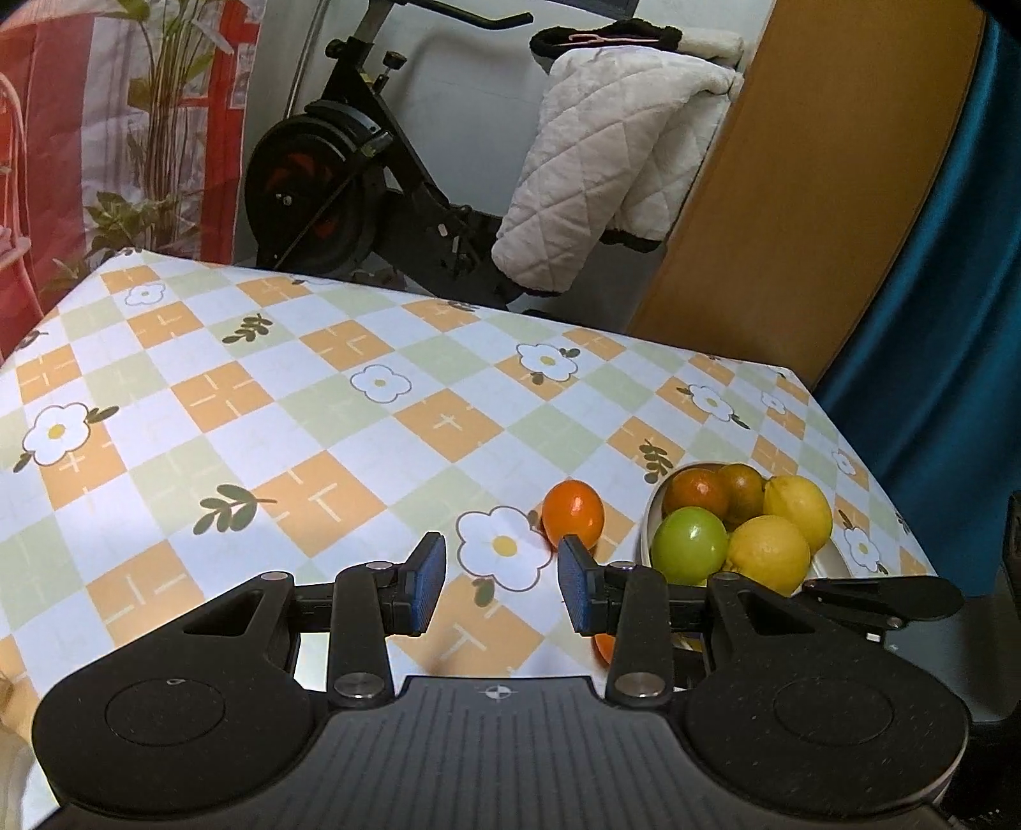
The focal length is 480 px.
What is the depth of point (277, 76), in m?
0.992
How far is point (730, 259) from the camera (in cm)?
58.8
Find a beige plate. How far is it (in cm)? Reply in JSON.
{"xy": [827, 563], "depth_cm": 30.1}
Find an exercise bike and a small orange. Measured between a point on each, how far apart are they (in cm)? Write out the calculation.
Exercise bike: pixel (320, 203), depth ≈ 103.3 cm
Small orange: pixel (572, 508), depth ≈ 26.0 cm
Difference across the image ≈ 78.0 cm
Depth difference = 103.3 − 26.0 = 77.3 cm
Total distance = √(difference across the image² + depth difference²) = √(78.0² + 77.3²) = 109.8 cm
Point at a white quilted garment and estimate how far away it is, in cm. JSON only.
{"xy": [629, 119], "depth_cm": 61.3}
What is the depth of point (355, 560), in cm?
23.0
